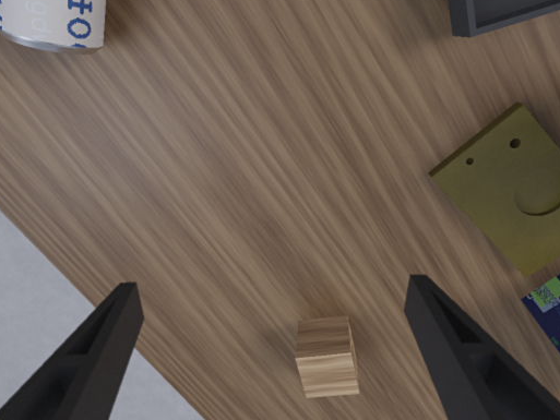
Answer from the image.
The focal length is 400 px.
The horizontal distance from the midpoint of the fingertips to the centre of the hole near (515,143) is 130mm.
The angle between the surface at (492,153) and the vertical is 90°.
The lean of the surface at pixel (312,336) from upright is 0°.
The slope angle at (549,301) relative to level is 90°.
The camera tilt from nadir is 26°.
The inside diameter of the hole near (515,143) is 6mm.
